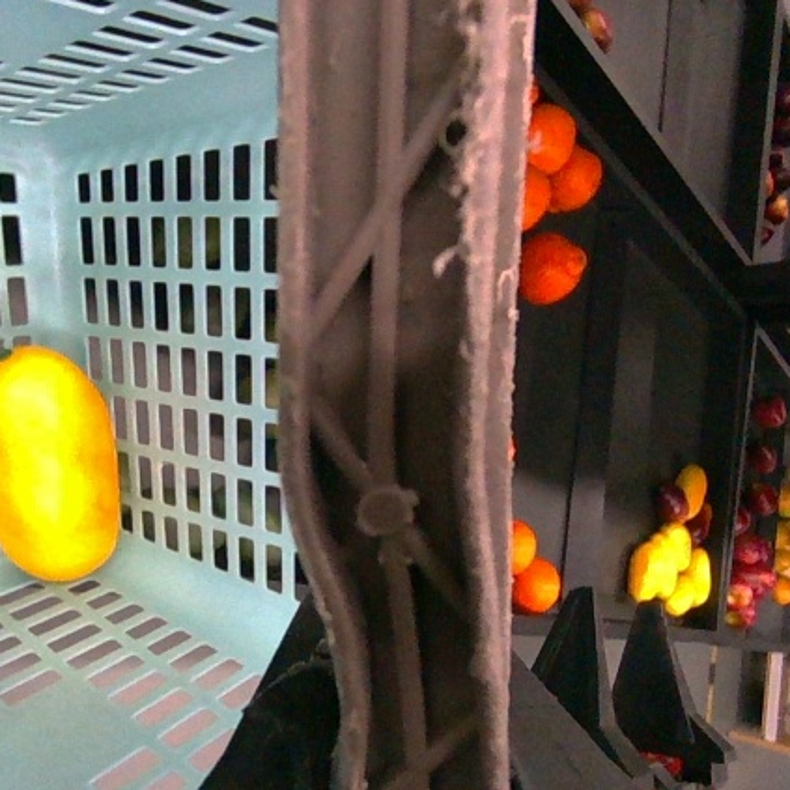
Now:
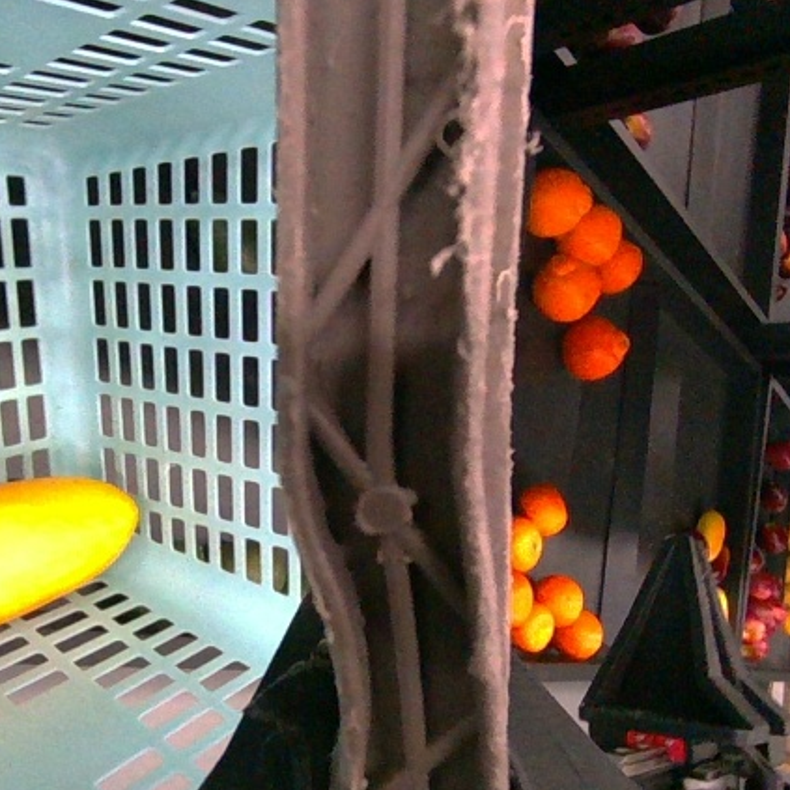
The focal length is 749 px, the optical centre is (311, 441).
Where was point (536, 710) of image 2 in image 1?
on the gripper
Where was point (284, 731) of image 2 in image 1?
on the gripper
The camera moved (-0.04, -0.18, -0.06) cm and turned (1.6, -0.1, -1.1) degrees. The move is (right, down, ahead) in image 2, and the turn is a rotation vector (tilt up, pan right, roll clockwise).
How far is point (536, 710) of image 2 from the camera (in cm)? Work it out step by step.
Match in image 1: it moves with the camera, so can't triangulate
Depth by eye ≈ 7.7 cm
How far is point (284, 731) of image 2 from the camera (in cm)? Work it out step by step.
Match in image 1: it moves with the camera, so can't triangulate
Depth by eye ≈ 7.3 cm
